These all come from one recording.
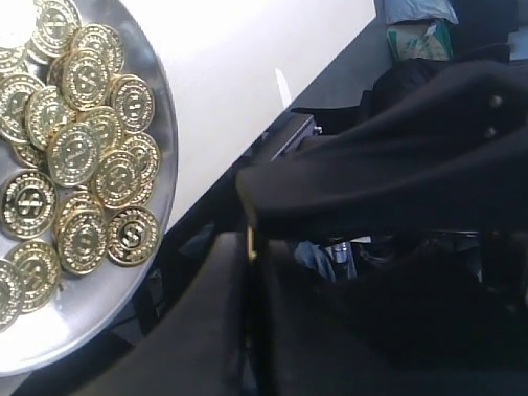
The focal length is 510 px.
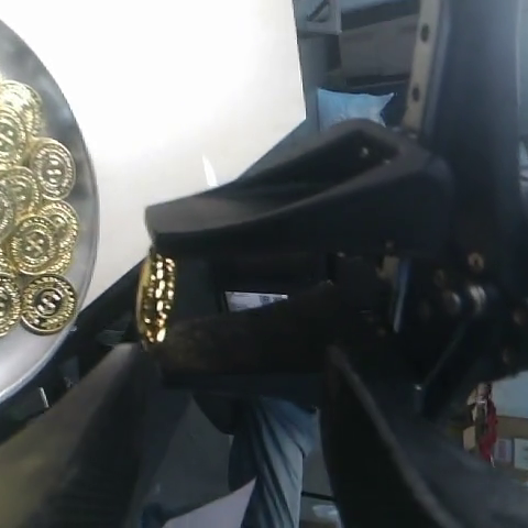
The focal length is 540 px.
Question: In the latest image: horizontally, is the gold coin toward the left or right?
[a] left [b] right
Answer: [a] left

